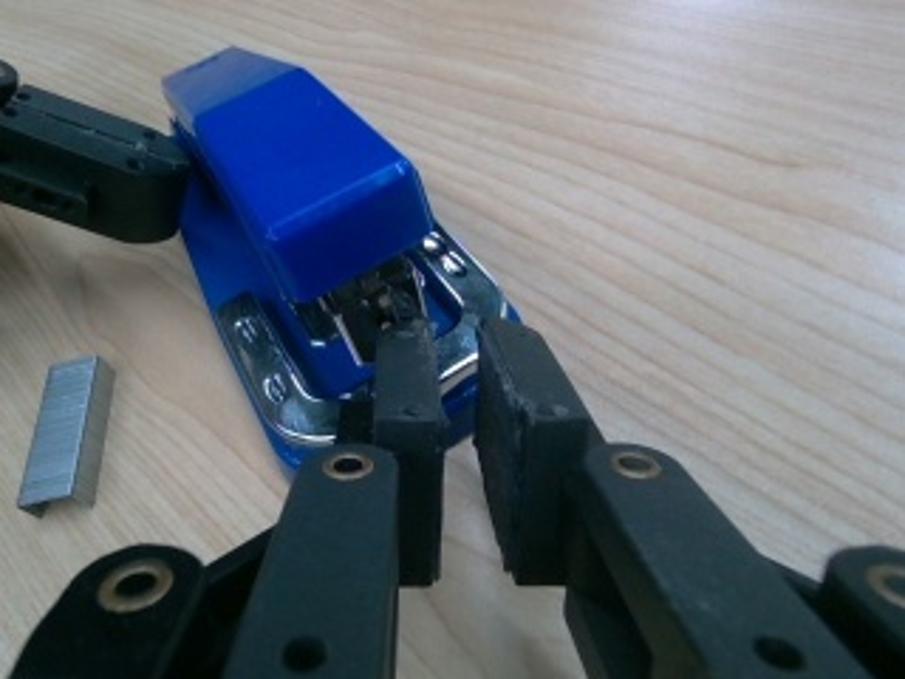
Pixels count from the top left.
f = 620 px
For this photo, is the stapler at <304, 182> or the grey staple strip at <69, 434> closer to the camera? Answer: the stapler
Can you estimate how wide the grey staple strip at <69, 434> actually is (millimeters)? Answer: 15 millimetres
